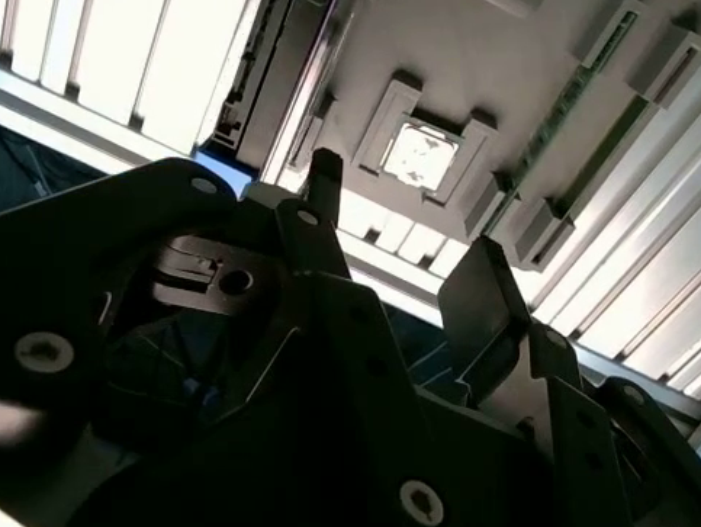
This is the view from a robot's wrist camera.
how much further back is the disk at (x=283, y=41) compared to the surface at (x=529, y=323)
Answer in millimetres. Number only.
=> 41
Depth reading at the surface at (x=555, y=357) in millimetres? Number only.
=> 113
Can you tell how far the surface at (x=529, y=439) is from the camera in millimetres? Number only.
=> 92
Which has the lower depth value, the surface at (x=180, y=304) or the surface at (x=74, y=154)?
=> surface at (x=180, y=304)
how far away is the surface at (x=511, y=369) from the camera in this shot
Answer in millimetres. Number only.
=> 118
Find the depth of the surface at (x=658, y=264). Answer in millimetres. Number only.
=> 360
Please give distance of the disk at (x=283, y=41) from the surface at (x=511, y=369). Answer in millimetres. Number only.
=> 110
